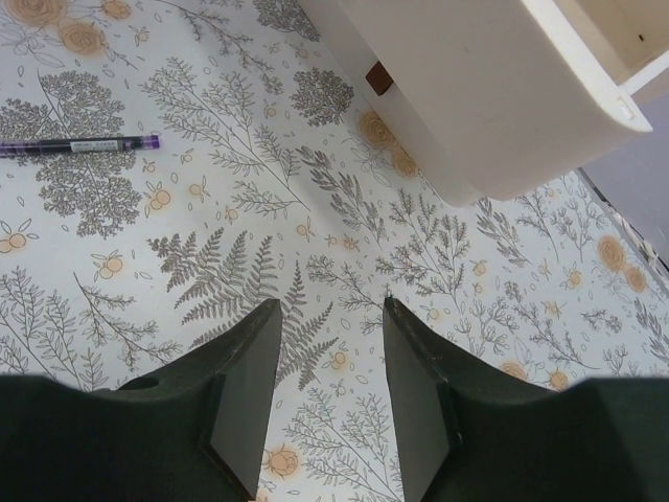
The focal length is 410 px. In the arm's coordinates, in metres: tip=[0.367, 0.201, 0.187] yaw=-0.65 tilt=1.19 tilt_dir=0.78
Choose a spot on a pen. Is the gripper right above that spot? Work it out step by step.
Pen: pixel (40, 146)
Where the gripper would land: (260, 344)
Error right in the image ≈ -0.161 m
Error up in the image ≈ 0.128 m
Image right, in the arm's axes = (cos(yaw), sin(yaw)) = (cos(-0.65), sin(-0.65)) = (0.796, -0.605)
Image up, in the arm's axes = (-sin(yaw), cos(yaw)) = (0.605, 0.796)
Move = error right × image right + error up × image up = -0.161 × (0.796, -0.605) + 0.128 × (0.605, 0.796) = (-0.051, 0.199) m
New position = tip + move = (0.367, 0.201) + (-0.051, 0.199) = (0.316, 0.400) m
Length of the move = √((-0.051)² + 0.199²) = 0.205 m
Lined up (within 0.02 m)? 0.205 ≥ 0.02, so no
